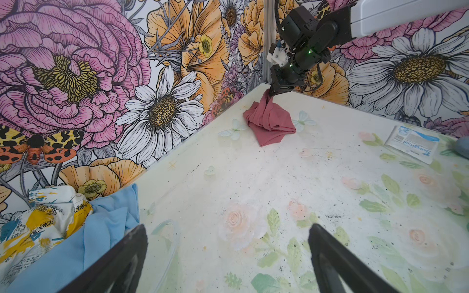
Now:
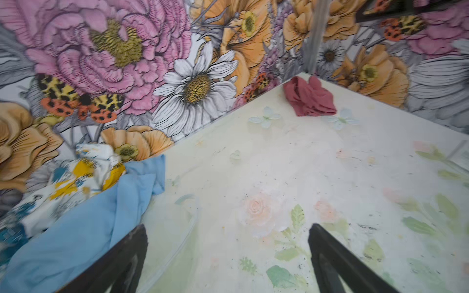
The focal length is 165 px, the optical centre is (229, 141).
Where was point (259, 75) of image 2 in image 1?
[223, 90]
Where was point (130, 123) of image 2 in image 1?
[93, 157]
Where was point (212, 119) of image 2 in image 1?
[183, 139]
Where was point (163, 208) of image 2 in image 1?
hidden
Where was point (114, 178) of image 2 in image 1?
[79, 220]
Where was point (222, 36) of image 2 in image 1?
[181, 59]
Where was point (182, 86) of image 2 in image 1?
[146, 112]
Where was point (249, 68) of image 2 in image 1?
[212, 85]
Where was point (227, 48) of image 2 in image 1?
[188, 70]
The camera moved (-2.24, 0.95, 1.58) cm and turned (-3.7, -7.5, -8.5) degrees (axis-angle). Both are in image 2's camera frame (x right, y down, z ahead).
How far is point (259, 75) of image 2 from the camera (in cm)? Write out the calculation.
In image 1: (223, 90)
Lens distortion: small
With the camera's turn undone = (223, 90) rotated by (3.7, 7.5, 8.5) degrees = (253, 79)
Disparity in x = 253 - 259 = -6 px, too small to triangulate
Estimated depth ~ 66.4 cm
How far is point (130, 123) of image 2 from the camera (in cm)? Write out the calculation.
In image 1: (93, 157)
Lens distortion: small
With the camera's turn undone = (93, 157) rotated by (3.7, 7.5, 8.5) degrees = (126, 128)
Disparity in y = 128 - 123 = 5 px, too small to triangulate
Estimated depth ~ 47.8 cm
